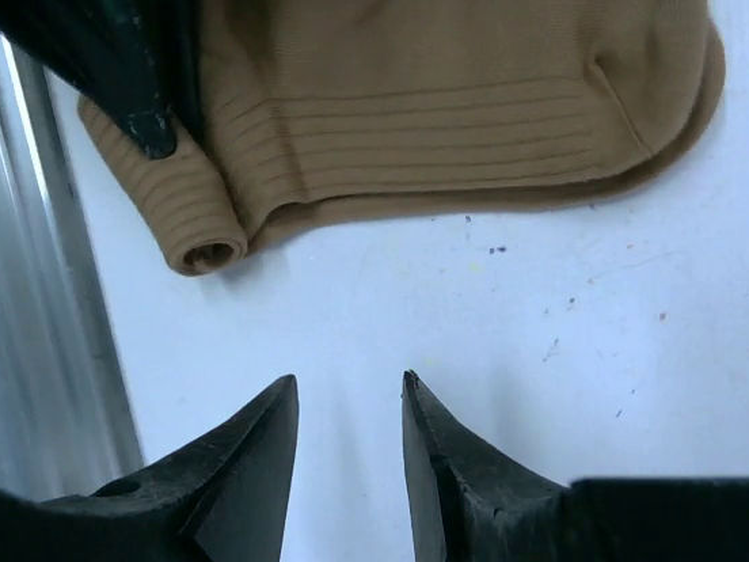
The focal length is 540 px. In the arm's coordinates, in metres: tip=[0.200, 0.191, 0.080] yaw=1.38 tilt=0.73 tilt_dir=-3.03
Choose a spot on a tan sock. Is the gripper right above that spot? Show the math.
Tan sock: pixel (464, 94)
Spot straight below the gripper: (401, 334)
Offset right in the image ~ 0.024 m
Offset up in the image ~ 0.089 m
Image right, in the arm's axes = (cos(yaw), sin(yaw)) = (cos(1.38), sin(1.38)) = (0.190, 0.982)
Image up, in the arm's axes = (-sin(yaw), cos(yaw)) = (-0.982, 0.190)
Move = offset right * image right + offset up * image up = 0.024 * (0.190, 0.982) + 0.089 * (-0.982, 0.190) = (-0.083, 0.040) m
New position = tip + move = (0.200, 0.191) + (-0.083, 0.040) = (0.117, 0.231) m
Length of the move = sqrt((-0.083)**2 + 0.040**2) = 0.092 m
Lined up (within 0.02 m)? 0.092 >= 0.02, so no
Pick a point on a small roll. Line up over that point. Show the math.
Small roll: pixel (200, 236)
Spot straight below the gripper: (401, 334)
Offset right in the image ~ -0.067 m
Offset up in the image ~ 0.040 m
Image right, in the arm's axes = (cos(yaw), sin(yaw)) = (cos(1.38), sin(1.38)) = (0.190, 0.982)
Image up, in the arm's axes = (-sin(yaw), cos(yaw)) = (-0.982, 0.190)
Move = offset right * image right + offset up * image up = -0.067 * (0.190, 0.982) + 0.040 * (-0.982, 0.190) = (-0.052, -0.058) m
New position = tip + move = (0.200, 0.191) + (-0.052, -0.058) = (0.148, 0.133) m
Length of the move = sqrt((-0.052)**2 + (-0.058)**2) = 0.078 m
Lined up before moving (within 0.02 m)? 0.078 >= 0.02, so no
